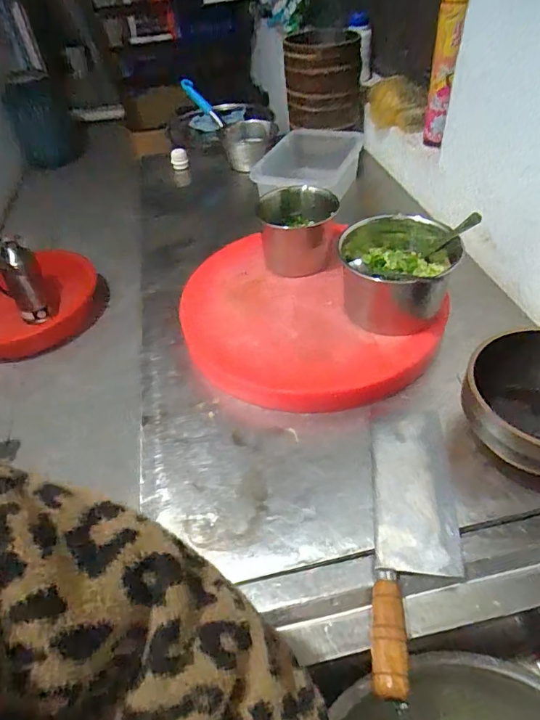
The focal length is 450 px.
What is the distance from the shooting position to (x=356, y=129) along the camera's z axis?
41.56 inches

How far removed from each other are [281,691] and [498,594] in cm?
29.9

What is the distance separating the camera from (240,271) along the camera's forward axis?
732 millimetres

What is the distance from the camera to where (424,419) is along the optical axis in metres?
0.572

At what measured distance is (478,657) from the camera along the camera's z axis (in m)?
0.491

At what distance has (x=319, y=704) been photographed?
0.856 feet

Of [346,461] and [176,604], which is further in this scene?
[346,461]

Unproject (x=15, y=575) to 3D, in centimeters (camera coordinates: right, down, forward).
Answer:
(-10.0, 8.4, 17.5)

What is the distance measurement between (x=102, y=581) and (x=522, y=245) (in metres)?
0.695

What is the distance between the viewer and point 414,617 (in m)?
0.431

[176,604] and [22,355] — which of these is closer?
[176,604]

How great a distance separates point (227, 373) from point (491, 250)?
48.5cm

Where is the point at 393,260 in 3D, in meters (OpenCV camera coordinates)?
(0.168, -0.135, 0.609)

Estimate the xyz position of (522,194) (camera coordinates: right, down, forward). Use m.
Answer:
(0.361, -0.237, 0.638)

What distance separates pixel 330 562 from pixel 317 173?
89.1 centimetres

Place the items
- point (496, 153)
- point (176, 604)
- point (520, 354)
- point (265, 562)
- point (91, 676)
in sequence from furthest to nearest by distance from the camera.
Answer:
1. point (496, 153)
2. point (520, 354)
3. point (265, 562)
4. point (176, 604)
5. point (91, 676)

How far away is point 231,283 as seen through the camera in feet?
2.375

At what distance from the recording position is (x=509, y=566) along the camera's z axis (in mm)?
454

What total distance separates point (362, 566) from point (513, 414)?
256 mm

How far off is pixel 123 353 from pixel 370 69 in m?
1.237

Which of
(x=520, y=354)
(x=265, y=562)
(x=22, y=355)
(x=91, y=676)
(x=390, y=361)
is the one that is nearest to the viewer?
(x=91, y=676)

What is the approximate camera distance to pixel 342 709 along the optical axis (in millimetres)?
471

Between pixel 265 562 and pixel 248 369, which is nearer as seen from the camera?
pixel 265 562
